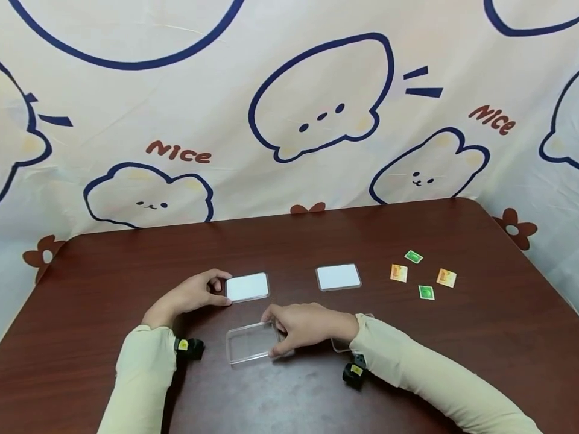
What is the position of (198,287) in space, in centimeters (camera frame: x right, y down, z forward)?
(-15.1, 12.9, 48.2)

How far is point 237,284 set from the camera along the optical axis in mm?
558

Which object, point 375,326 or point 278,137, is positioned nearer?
point 375,326

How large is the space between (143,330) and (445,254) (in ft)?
1.867

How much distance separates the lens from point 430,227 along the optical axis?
0.671m

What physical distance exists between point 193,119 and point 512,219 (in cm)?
71.7

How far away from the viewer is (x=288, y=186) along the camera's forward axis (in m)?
0.643

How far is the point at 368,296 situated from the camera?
0.537 m

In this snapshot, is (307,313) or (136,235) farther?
(136,235)

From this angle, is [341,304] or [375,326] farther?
[341,304]

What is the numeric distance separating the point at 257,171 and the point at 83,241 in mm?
449

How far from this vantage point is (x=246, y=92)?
0.431 m

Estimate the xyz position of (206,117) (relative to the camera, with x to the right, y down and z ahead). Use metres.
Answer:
(-0.129, -0.174, 0.457)

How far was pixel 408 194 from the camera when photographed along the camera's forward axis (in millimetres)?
693

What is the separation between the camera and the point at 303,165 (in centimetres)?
60.7

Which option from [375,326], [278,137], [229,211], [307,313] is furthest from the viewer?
[229,211]

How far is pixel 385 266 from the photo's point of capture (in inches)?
22.78

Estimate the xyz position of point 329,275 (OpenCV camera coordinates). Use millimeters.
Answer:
(79, 127, 558)

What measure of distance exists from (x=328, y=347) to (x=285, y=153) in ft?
1.307

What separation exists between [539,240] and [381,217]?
0.328 meters

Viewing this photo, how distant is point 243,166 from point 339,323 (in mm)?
360

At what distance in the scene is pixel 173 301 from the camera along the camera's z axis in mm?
447

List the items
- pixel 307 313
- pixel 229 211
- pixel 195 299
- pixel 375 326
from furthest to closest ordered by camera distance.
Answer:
pixel 229 211 > pixel 195 299 > pixel 307 313 > pixel 375 326
